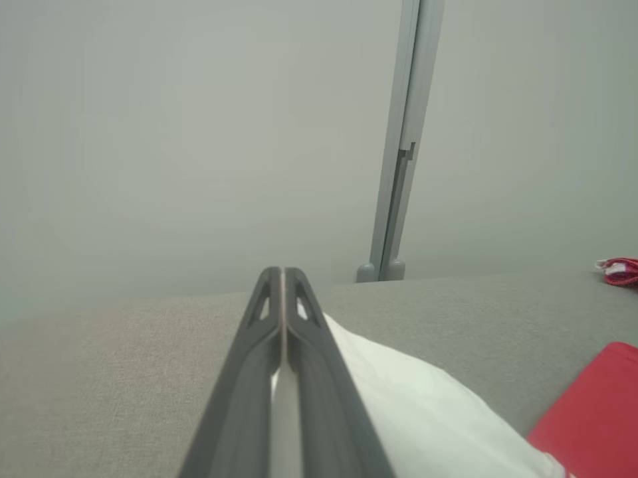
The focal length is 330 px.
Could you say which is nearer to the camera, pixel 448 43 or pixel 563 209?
pixel 448 43

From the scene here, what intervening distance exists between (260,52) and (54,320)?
0.494 meters

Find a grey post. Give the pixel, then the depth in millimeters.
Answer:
(398,166), 683 millimeters

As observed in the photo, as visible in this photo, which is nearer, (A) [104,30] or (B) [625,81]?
(A) [104,30]

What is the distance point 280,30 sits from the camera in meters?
0.528

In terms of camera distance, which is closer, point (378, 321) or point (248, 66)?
point (378, 321)

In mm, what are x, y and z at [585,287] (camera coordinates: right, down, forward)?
(357, 65, 461)

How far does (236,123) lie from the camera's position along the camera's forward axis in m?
0.571

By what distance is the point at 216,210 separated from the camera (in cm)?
62.6

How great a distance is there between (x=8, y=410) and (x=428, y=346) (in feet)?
1.233

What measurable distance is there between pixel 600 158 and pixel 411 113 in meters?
0.456

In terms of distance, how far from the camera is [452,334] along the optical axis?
342 mm

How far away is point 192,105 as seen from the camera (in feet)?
1.784

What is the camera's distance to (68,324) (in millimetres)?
344

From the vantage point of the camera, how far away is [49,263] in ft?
1.957

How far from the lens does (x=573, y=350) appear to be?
32.8 centimetres

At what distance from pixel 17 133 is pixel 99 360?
0.468 m

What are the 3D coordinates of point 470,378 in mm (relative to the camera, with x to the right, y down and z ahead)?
(129, 120, 286)
